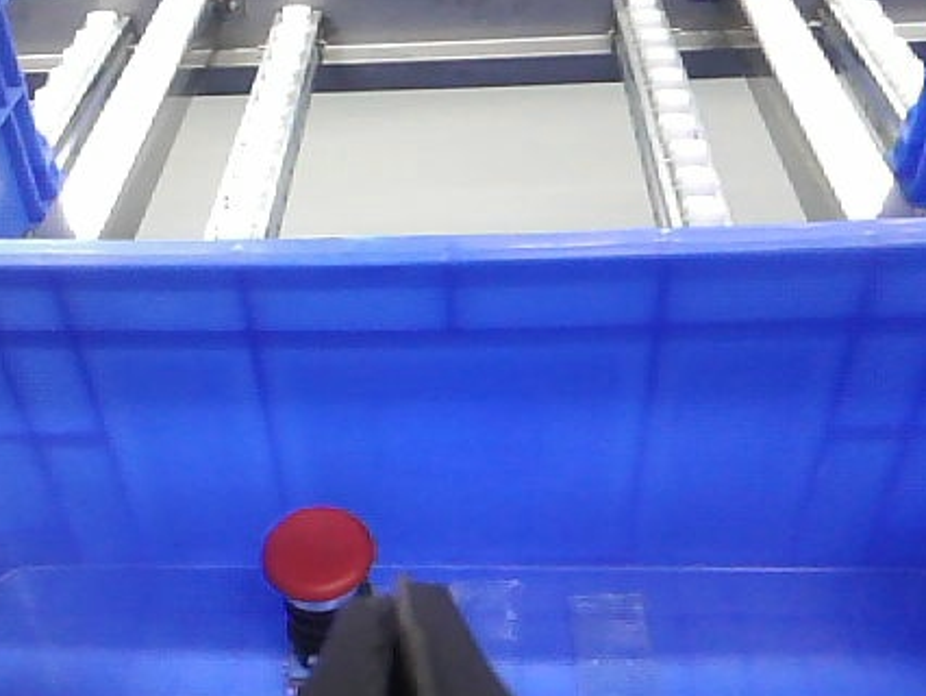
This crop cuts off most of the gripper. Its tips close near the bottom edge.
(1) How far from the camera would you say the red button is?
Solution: ~36.8 cm.
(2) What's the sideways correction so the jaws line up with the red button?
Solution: Left: 2.3 cm.
